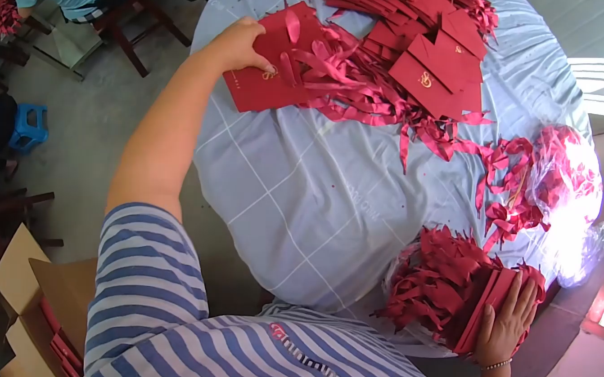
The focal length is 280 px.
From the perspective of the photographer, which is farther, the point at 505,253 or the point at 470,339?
the point at 505,253

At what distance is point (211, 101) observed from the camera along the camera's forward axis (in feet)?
1.732

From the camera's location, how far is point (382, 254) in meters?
0.519

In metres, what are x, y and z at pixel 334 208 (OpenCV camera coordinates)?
(0.061, 0.038, 0.526)

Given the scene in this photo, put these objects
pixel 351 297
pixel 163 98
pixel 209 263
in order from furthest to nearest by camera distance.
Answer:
pixel 209 263
pixel 351 297
pixel 163 98

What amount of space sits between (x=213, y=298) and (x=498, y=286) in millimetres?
1770

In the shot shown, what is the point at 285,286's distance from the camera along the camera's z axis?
51.9cm

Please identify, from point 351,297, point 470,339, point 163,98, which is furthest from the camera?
point 351,297

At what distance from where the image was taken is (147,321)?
0.470ft

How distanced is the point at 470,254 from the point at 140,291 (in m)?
0.454

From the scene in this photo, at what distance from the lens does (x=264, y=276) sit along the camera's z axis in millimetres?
522

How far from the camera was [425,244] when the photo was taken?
47.9cm

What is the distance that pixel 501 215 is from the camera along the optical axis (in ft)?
1.816

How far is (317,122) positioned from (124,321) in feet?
1.562

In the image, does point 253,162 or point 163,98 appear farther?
point 253,162

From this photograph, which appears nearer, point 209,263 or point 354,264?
point 354,264

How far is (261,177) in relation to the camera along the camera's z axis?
0.527 meters

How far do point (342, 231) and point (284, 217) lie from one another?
0.116 meters

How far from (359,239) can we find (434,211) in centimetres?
17.5

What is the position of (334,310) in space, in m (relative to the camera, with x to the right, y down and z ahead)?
(0.068, 0.236, 0.504)

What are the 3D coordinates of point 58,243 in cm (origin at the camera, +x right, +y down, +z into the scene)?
(-170.5, 33.6, 136.1)

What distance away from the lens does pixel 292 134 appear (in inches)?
20.88

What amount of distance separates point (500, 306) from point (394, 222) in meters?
0.271
